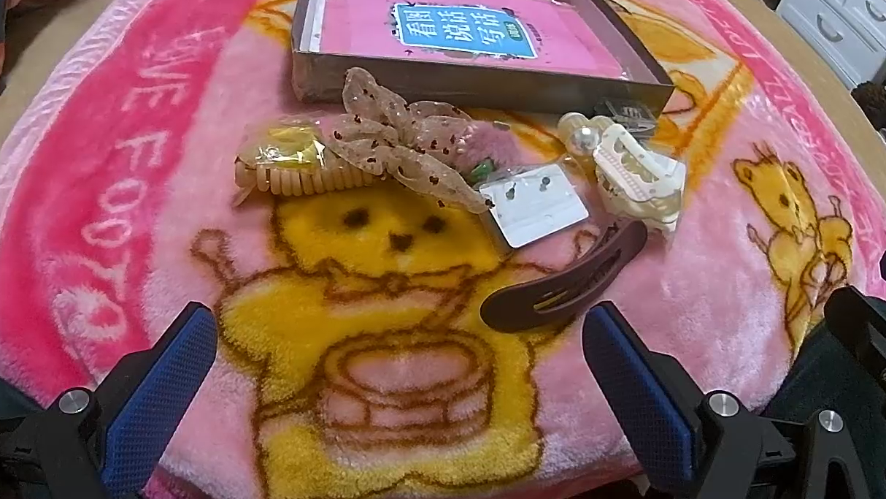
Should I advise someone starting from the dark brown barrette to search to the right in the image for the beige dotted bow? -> no
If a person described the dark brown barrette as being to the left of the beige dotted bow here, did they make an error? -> yes
